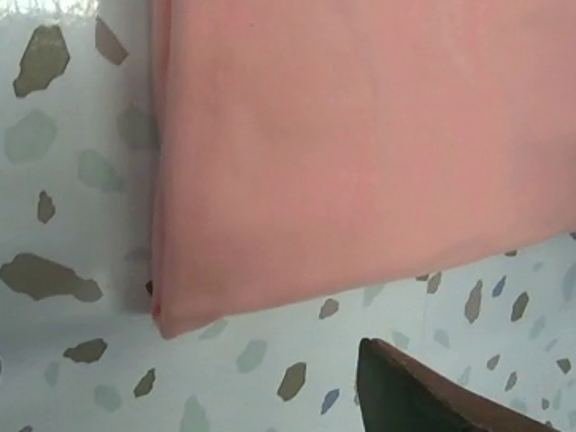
The arm's lateral step to align the jaws with the cloth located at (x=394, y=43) is three inches to the right.
In the gripper's forward direction, the gap from the tips to the cloth measures four inches.
